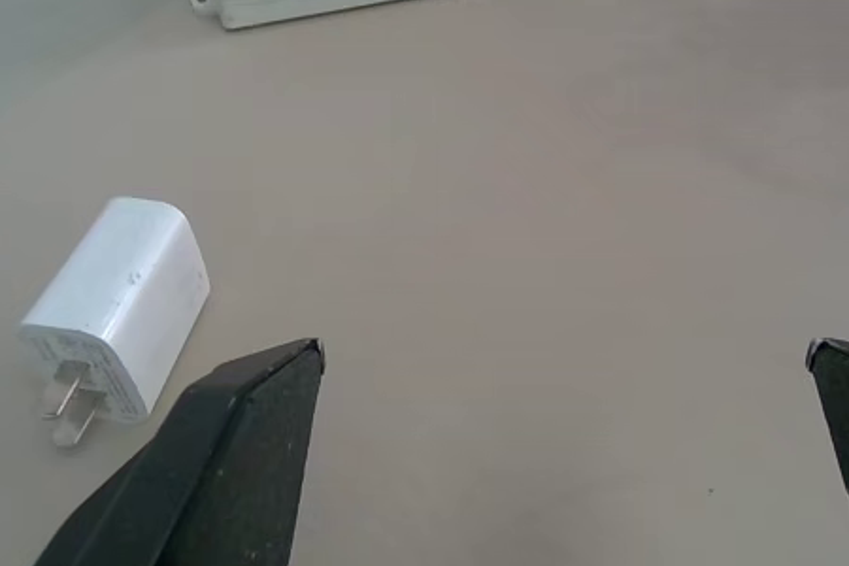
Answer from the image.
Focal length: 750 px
Q: Which way, right or left, should you tell someone standing behind the camera and facing the same way to turn so the white charger is straight ahead?
A: left
Q: If this photo were printed and then turned round through a full circle, which side would the white charger be on, left or right?
A: left
